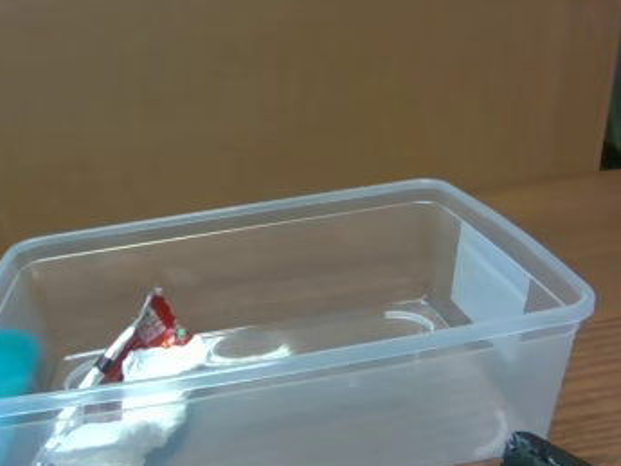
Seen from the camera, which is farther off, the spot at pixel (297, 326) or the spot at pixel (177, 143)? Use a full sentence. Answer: Between the spot at pixel (297, 326) and the spot at pixel (177, 143), the more distant from the lens is the spot at pixel (177, 143).
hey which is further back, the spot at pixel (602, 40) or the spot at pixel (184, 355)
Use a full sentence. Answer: Looking at the spot at pixel (602, 40) and the spot at pixel (184, 355), the one further back is the spot at pixel (602, 40).
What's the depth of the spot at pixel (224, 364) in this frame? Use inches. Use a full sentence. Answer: The estimated depth of the spot at pixel (224, 364) from the camera is 16.1 inches.
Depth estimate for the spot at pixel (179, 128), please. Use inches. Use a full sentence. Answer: The photo places the spot at pixel (179, 128) at a depth of 22.6 inches.
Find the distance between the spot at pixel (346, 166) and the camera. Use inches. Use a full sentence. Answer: In this image, the depth of the spot at pixel (346, 166) is roughly 25.0 inches.
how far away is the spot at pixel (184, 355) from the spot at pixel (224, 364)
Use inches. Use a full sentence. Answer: A string stretched from the spot at pixel (224, 364) to the spot at pixel (184, 355) would measure 1.8 inches.
